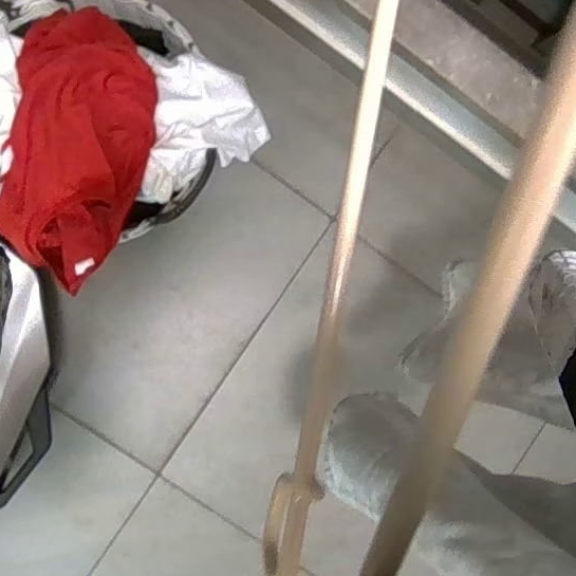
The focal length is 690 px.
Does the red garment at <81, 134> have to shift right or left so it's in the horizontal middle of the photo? right
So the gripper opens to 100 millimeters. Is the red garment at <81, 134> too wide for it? yes
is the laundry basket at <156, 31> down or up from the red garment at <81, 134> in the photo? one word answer up
